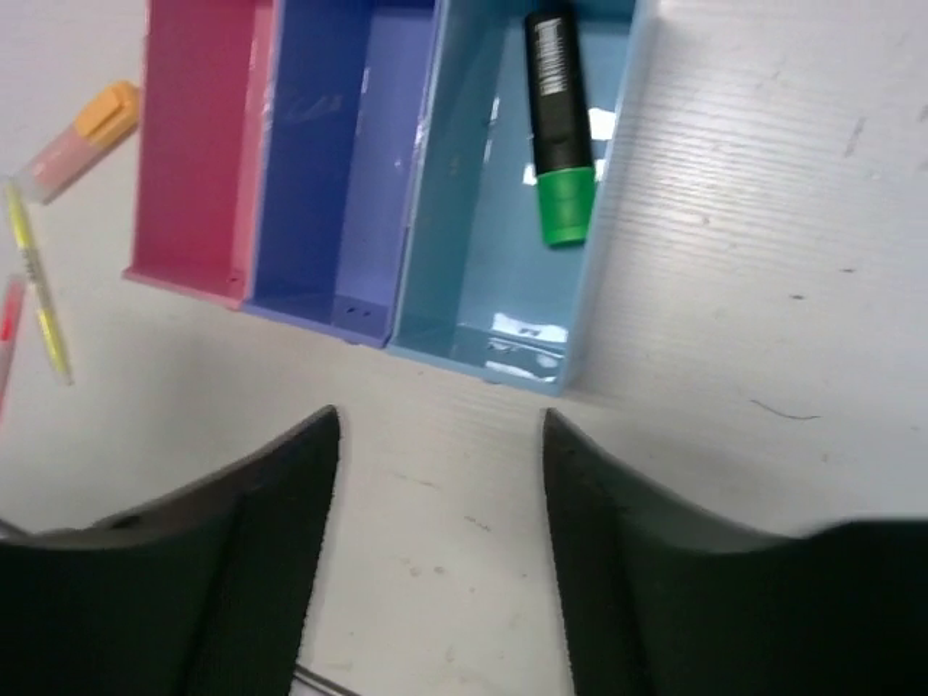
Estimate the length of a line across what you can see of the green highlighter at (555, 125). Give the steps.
True size ≈ 2.5 cm
Edges: (532, 128), (588, 122)
Size in pixels = √((588 - 532)² + (128 - 122)²) = 56 px
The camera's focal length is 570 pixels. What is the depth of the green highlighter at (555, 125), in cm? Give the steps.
Distance from the camera = focal length · true size / size in pixels = 570 · 2.5 / 56 = 25.4 cm
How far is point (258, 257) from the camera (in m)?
0.258
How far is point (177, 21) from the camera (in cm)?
26.8
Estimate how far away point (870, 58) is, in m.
0.228
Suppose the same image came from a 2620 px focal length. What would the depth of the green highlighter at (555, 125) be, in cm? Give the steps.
Distance from the camera = focal length · true size / size in pixels = 2620 · 2.5 / 56 = 117.0 cm
